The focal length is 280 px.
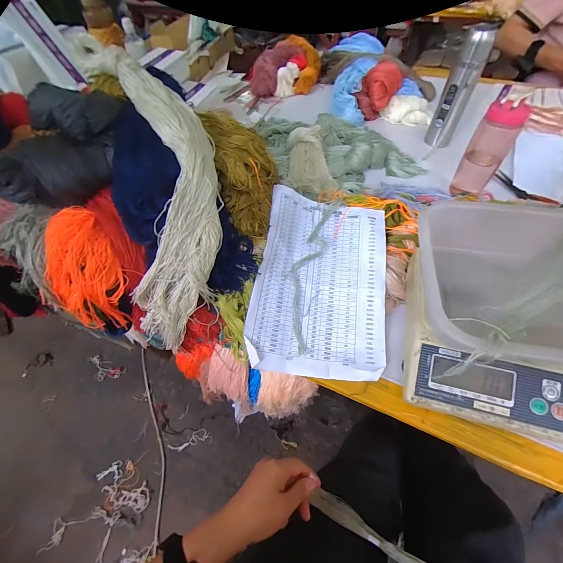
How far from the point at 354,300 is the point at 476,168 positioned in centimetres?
39.7

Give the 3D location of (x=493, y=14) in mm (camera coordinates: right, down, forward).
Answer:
(1164, -1464, 1549)

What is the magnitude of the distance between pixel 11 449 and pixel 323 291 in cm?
115.1

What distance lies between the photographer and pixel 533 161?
68.8 cm

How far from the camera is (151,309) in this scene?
0.393m

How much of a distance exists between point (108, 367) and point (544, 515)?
1.447m

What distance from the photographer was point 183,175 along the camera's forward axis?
35.2 centimetres

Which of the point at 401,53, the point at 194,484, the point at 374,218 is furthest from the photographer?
the point at 401,53

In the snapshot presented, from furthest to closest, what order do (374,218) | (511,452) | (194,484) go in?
(194,484), (374,218), (511,452)

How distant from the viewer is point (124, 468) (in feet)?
2.876

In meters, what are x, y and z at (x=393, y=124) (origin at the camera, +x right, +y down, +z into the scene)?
(0.316, -0.445, 0.800)

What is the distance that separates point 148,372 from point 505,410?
1.026 metres

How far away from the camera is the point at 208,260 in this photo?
368 millimetres

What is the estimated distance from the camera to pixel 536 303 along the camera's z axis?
0.953 feet

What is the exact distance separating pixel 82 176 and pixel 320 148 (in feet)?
1.542

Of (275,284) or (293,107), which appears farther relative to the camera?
(293,107)

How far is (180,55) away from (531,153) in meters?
0.891

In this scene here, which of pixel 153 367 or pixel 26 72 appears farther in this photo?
pixel 153 367

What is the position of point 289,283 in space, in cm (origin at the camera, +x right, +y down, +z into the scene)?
(1.3, 0.4, 44.7)

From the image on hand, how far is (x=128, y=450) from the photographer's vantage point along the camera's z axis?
0.899 m

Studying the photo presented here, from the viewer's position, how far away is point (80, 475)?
0.906 metres

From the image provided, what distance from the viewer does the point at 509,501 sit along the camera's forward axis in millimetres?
830

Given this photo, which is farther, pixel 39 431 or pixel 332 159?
pixel 39 431
